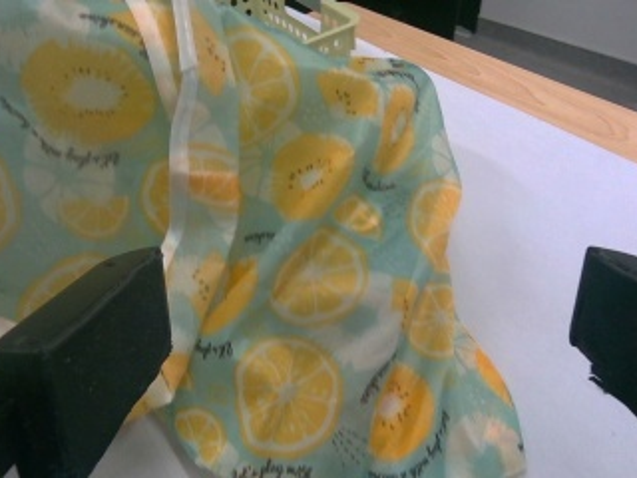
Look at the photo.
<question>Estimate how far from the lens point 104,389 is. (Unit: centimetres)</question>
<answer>7.0 centimetres.</answer>
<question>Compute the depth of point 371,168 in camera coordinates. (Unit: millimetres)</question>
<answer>205 millimetres.</answer>
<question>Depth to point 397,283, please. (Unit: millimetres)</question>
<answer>200 millimetres.</answer>
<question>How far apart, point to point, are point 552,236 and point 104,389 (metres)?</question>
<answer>0.301 metres.</answer>
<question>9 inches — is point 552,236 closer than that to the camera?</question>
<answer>No.</answer>
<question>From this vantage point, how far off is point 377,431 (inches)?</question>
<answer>8.0 inches.</answer>
